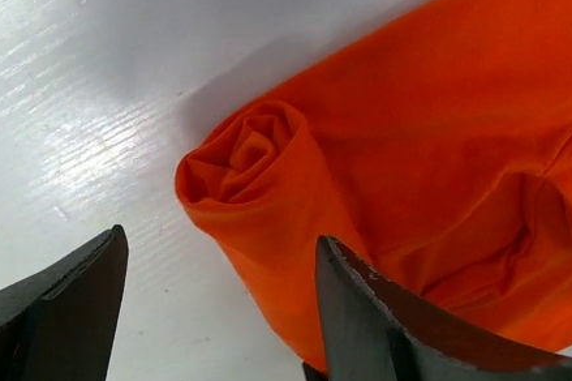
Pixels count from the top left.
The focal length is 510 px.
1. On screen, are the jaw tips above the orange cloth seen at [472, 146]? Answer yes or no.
no
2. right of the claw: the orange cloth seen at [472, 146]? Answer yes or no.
yes
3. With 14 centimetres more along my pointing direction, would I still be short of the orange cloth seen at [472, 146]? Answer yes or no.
no
